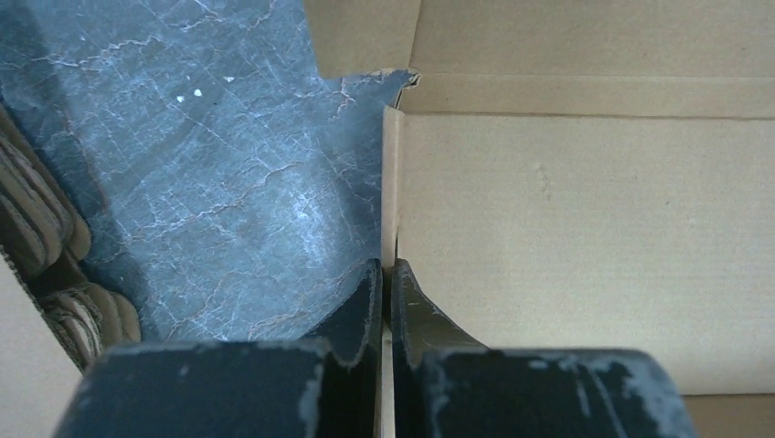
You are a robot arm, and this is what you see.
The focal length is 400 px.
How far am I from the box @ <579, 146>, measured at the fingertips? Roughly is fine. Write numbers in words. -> Ninety-three millimetres.
